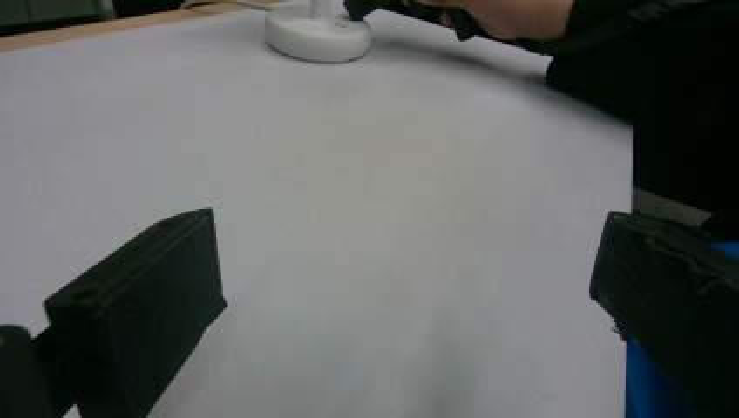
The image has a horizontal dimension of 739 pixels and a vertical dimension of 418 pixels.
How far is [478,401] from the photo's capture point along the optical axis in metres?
0.151

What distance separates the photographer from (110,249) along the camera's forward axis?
7.15 inches

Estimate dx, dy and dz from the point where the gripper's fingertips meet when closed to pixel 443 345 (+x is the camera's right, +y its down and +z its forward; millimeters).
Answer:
(23, 53, 54)

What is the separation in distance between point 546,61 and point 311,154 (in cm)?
40.7

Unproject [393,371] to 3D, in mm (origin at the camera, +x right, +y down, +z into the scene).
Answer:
(10, 67, 155)

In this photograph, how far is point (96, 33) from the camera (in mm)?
417

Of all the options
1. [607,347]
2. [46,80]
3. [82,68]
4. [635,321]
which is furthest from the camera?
[82,68]

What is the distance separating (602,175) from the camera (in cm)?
30.2

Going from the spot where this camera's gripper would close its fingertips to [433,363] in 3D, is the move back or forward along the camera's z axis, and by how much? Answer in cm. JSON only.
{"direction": "forward", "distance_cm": 4.7}

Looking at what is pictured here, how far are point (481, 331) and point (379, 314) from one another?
4.9cm

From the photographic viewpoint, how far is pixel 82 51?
0.348 metres

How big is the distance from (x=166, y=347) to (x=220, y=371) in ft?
0.282

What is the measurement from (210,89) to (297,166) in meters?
0.133

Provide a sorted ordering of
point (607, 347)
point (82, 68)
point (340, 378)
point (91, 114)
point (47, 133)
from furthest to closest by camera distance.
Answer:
point (82, 68), point (91, 114), point (47, 133), point (607, 347), point (340, 378)

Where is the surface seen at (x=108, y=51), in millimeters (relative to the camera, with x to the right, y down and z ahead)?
(-248, -150, 356)

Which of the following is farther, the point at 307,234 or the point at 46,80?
the point at 46,80

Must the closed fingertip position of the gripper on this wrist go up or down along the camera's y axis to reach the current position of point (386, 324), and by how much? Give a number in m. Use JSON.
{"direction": "down", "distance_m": 0.045}

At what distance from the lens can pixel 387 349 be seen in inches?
6.41

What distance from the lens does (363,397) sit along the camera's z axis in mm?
146

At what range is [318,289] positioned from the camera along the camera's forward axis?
182 mm

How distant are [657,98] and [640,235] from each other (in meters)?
0.392

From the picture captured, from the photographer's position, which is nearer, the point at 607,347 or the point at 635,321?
the point at 635,321

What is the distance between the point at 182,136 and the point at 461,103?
25.0cm

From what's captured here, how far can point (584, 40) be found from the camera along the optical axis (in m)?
0.372

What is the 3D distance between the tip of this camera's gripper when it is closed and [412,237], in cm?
10.5

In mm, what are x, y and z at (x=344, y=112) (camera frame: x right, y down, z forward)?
(-22, -83, 324)
